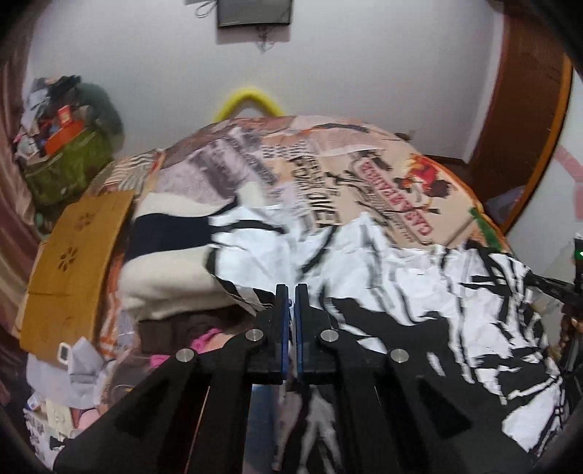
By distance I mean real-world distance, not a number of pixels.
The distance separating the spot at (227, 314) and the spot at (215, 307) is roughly 1.7cm.
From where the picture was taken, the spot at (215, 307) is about 24.9cm away.
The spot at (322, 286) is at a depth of 24.1cm.
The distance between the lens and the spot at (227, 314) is 25.0cm.
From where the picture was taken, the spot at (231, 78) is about 104.3cm away.
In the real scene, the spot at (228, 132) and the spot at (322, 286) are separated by 52.0cm, point to point.
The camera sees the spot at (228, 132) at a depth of 56.5cm.
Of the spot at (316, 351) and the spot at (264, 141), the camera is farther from the spot at (264, 141).
